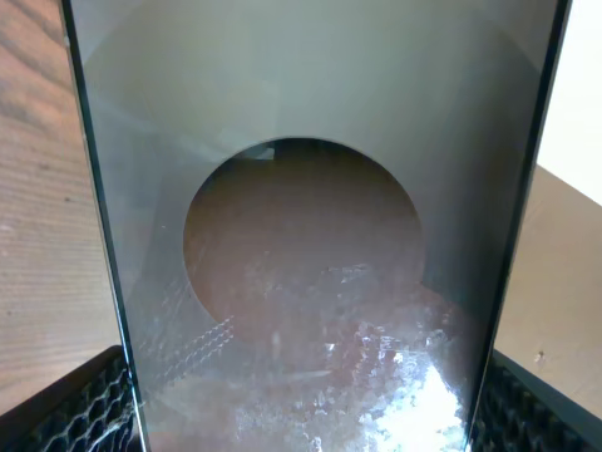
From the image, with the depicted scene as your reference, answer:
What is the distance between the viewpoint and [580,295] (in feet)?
2.478

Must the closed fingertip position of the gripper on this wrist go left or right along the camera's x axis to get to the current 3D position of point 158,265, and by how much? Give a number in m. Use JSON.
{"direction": "left", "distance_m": 0.027}

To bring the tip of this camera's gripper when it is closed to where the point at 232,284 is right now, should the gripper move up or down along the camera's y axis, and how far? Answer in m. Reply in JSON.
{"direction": "up", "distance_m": 0.023}

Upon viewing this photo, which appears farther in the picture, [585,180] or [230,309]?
[585,180]

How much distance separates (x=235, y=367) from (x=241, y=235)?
29 mm

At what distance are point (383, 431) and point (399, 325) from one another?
0.090ft

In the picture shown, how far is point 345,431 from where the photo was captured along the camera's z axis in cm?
9.0

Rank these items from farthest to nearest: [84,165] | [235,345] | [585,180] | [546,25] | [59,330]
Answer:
[585,180], [59,330], [84,165], [235,345], [546,25]

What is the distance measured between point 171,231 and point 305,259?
0.082ft

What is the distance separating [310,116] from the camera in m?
0.068

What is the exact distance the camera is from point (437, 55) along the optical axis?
0.209 feet

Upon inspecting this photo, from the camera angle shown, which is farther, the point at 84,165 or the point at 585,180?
the point at 585,180

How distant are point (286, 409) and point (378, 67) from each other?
7.1 centimetres

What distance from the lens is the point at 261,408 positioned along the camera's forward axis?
0.290 feet

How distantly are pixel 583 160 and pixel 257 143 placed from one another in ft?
2.555

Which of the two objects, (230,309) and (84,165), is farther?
(84,165)

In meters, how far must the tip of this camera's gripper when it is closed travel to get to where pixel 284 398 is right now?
0.009

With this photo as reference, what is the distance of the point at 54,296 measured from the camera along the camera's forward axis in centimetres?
24.7

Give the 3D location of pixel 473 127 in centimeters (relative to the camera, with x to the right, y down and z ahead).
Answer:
(2.9, -1.6, 6.7)

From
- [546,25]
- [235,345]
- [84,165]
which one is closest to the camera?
[546,25]

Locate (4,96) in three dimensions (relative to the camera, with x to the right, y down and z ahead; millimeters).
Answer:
(-111, -49, 153)

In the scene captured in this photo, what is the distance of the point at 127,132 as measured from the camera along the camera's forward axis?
6.9 cm

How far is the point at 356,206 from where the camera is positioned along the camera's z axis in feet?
0.238

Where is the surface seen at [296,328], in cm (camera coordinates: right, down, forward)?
(-0.1, 2.0, 8.1)

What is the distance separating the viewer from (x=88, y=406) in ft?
0.258

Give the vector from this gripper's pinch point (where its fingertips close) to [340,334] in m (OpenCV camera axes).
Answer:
(0.008, -0.012, -0.014)

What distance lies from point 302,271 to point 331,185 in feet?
0.057
